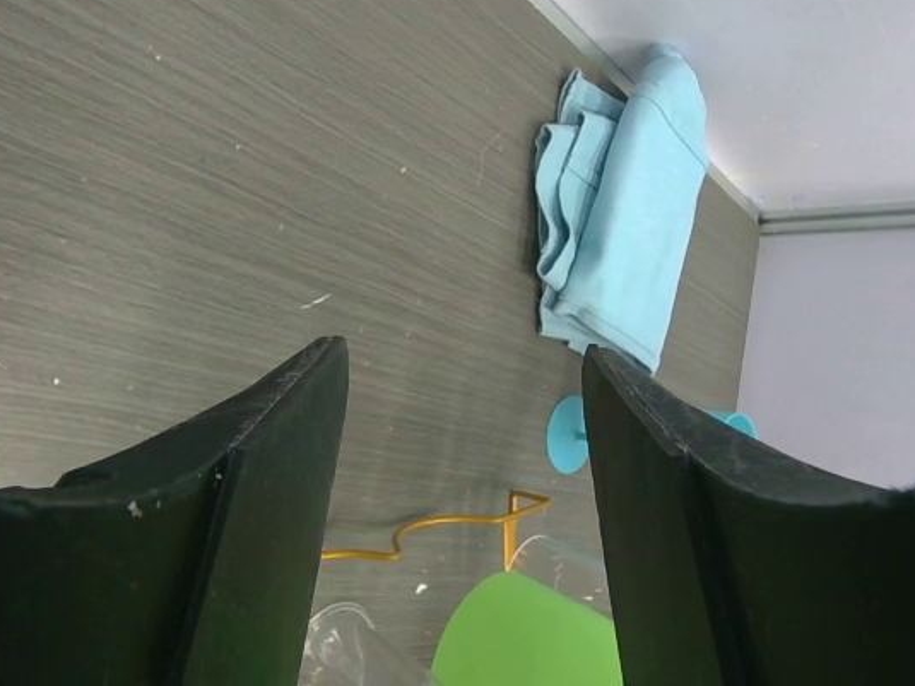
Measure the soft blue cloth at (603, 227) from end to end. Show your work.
Real size ≈ 26.5 cm
Edge pixels: (575, 348), (638, 83)
Size in pixels = √((638 - 575)² + (348 - 83)²) = 272 px
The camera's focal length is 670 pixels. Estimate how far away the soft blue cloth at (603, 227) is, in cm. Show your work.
Distance = focal length × real size / size in pixels = 670 × 26.5 / 272 = 65.3 cm
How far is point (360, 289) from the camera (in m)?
0.479
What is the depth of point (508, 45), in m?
0.593
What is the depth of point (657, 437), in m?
0.091
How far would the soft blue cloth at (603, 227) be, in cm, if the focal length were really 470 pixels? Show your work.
Distance = focal length × real size / size in pixels = 470 × 26.5 / 272 = 45.8 cm
